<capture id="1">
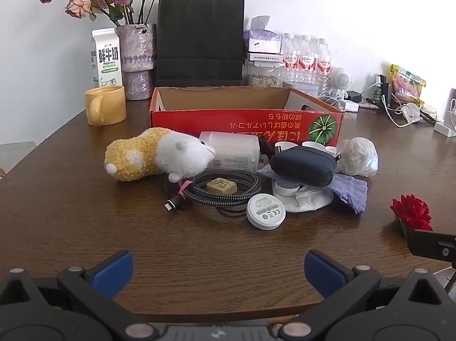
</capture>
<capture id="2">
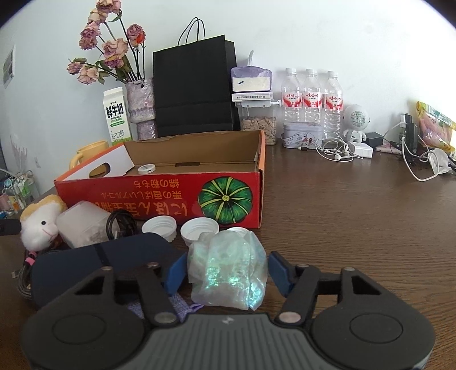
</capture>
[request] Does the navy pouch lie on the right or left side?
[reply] left
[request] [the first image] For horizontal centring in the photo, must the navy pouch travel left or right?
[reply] left
